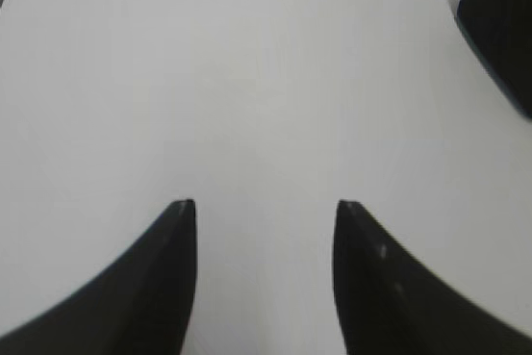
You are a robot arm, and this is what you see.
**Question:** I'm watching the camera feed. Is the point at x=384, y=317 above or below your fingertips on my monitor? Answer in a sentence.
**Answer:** The point at x=384, y=317 appears below the fingertips in the frame.

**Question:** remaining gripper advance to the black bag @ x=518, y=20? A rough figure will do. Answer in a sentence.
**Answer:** Moving straight along its axis, the tool tip reaches the level of the black bag @ x=518, y=20 after 11 inches.

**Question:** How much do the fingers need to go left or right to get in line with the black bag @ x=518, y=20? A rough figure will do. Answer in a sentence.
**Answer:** The left/right displacement of the black bag @ x=518, y=20 relative to the tool tip is 8 inches right.

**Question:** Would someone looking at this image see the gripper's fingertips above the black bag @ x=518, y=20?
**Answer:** No.

